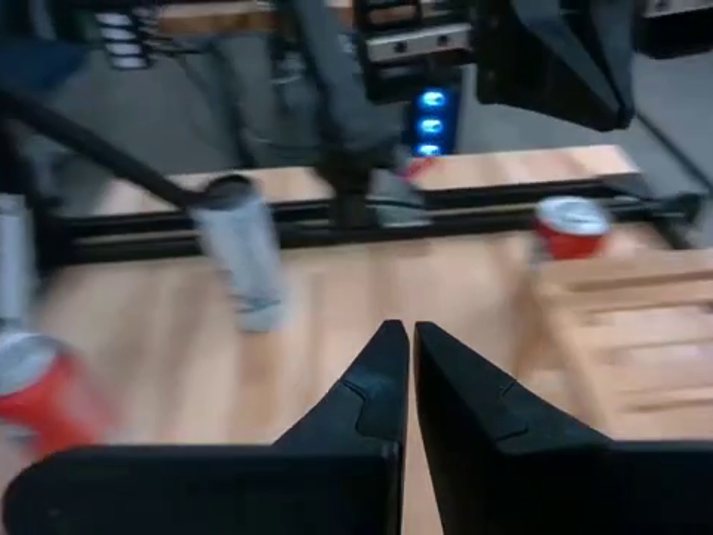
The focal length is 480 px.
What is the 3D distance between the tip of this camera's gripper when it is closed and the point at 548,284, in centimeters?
21.3

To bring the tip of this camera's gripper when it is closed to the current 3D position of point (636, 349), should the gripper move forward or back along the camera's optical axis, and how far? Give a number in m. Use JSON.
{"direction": "forward", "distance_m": 0.147}

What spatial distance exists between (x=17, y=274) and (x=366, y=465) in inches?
23.88

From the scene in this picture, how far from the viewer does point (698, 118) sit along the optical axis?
96.40 inches

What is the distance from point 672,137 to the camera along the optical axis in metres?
2.321

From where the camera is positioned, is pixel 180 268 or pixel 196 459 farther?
pixel 180 268

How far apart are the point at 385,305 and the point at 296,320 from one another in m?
0.096

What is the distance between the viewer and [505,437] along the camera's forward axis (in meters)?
0.058

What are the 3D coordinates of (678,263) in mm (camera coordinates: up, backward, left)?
(2, -297, -204)

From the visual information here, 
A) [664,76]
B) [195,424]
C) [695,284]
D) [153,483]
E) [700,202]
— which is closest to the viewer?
[153,483]

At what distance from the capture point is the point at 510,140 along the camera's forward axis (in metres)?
2.379

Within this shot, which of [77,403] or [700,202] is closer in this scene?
[77,403]

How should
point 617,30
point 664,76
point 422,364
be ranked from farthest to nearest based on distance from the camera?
1. point 664,76
2. point 617,30
3. point 422,364

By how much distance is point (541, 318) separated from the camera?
0.291 metres

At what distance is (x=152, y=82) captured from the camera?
98.78 inches

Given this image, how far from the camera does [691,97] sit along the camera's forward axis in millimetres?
2617

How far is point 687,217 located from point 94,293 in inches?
27.80

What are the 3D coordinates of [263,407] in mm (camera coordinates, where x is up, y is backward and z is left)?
(-126, -438, 83)

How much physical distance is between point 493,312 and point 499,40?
33.7 centimetres

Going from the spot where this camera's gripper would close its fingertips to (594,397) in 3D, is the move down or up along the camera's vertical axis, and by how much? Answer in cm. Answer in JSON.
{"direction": "down", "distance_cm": 4.7}

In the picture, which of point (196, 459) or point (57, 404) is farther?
point (57, 404)

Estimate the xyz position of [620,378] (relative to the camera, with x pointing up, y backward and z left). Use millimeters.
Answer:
(-57, -242, -135)

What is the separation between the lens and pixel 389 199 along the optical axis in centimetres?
59.7

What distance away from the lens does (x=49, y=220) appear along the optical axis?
55.9 cm

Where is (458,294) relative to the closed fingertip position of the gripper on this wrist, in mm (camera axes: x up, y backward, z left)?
(-12, -413, -96)

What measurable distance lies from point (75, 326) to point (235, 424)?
0.233 metres

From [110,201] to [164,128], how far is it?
5.404ft
